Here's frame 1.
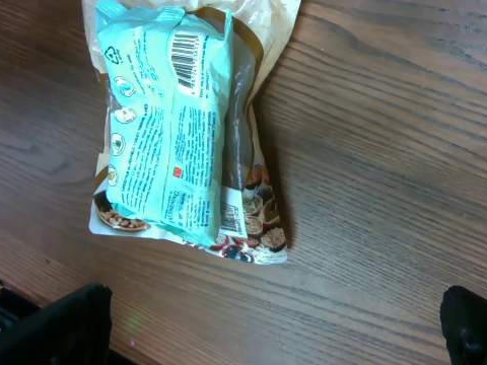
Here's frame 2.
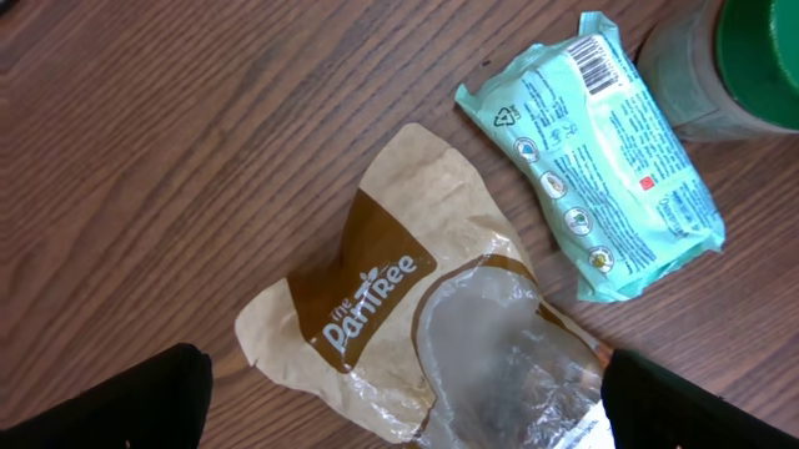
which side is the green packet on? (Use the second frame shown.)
Right
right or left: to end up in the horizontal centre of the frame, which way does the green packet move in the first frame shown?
Right
